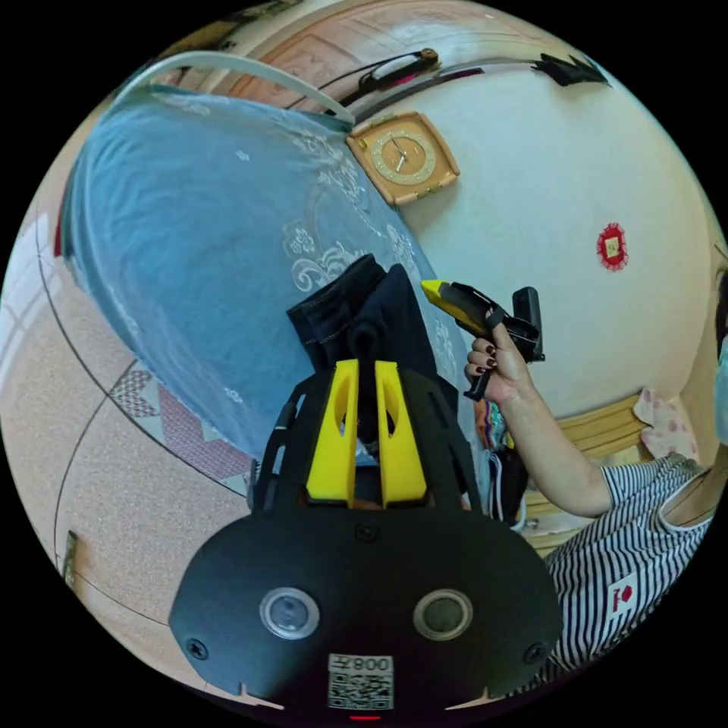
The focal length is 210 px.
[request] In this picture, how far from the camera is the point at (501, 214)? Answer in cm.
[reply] Somewhere near 100.2 cm.
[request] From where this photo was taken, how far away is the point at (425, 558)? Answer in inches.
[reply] About 1.6 in.
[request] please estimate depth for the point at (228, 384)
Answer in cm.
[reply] The camera is 26.2 cm from the point at (228, 384).
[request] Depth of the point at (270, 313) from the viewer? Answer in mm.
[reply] The point at (270, 313) sits about 296 mm away.
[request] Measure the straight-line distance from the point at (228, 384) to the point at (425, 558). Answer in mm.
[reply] Just about 304 mm.
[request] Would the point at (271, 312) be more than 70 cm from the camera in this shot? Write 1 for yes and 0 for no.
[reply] 0
